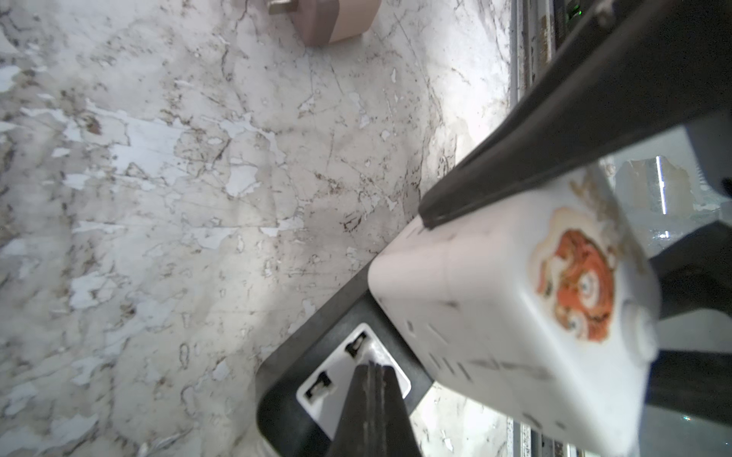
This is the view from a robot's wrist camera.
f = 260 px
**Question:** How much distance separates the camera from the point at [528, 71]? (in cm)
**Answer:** 21.5 centimeters.

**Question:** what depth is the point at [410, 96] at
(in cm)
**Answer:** 15.3 centimeters.

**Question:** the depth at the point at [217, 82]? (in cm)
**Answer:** 10.7 centimeters.

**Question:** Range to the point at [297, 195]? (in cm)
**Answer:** 11.6 centimeters.

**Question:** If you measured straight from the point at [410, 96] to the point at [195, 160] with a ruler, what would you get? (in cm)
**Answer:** 11.8 centimeters.

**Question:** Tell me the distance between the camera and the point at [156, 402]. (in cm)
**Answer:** 8.7 centimeters.

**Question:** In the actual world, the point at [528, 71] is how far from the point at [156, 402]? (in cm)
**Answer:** 30.2 centimeters.

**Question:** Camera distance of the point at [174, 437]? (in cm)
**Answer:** 8.8 centimeters.

